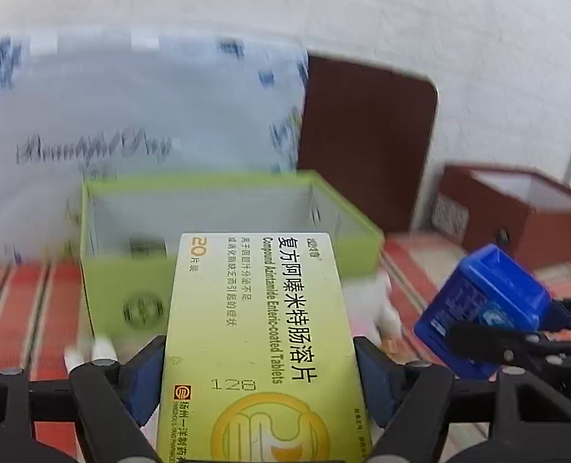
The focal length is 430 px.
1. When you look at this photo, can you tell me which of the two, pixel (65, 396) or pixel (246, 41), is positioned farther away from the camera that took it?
Pixel (246, 41).
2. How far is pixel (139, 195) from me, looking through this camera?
~44.5 centimetres.
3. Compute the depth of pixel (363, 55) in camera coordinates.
~51.0 centimetres.
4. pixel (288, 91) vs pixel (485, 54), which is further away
Pixel (485, 54).
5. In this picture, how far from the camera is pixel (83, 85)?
~37.9 centimetres.
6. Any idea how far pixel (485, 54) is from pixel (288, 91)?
~35.4 centimetres.
